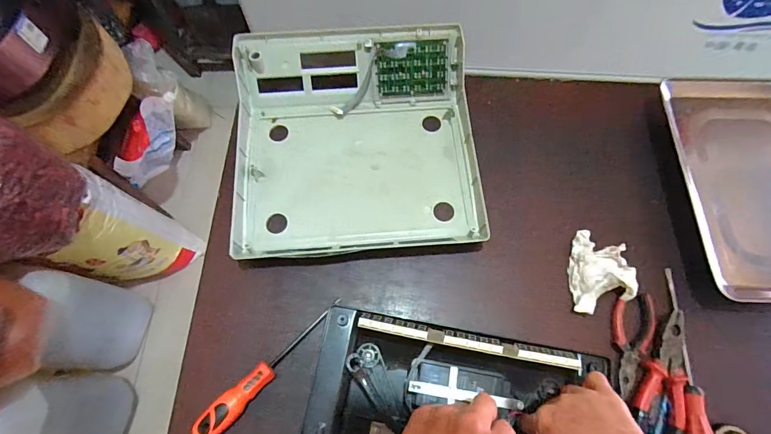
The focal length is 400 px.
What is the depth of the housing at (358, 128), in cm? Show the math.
Endpoints: (236, 144), (475, 144)
True size ≈ 35.0 cm
Size in pixels = 475 − 236 = 239 px
Depth = focal length × true size ÷ size in pixels = 400 × 35.0 ÷ 239 = 58.6 cm
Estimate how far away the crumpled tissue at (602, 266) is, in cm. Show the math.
Endpoints: (588, 230), (588, 314)
True size ≈ 11.2 cm
Size in pixels = 314 − 230 = 84 px
Depth = focal length × true size ÷ size in pixels = 400 × 11.2 ÷ 84 = 53.3 cm
